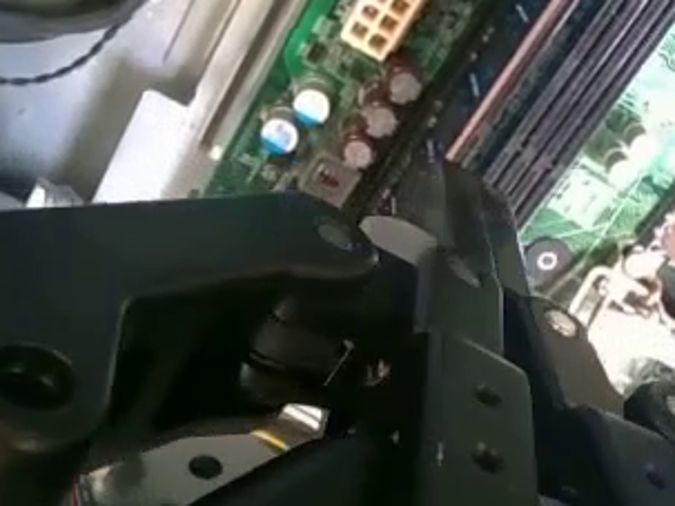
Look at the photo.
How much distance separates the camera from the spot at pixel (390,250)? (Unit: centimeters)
12.3
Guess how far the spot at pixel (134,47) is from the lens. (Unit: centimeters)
20.6
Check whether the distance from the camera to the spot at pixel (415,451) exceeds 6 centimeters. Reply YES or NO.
YES
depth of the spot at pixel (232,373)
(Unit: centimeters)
10.5
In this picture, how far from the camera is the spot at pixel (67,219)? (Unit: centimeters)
9.1
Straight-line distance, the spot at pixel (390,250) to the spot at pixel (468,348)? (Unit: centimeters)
2.9
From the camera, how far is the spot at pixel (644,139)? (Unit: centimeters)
19.1
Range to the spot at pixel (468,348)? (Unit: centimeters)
9.7
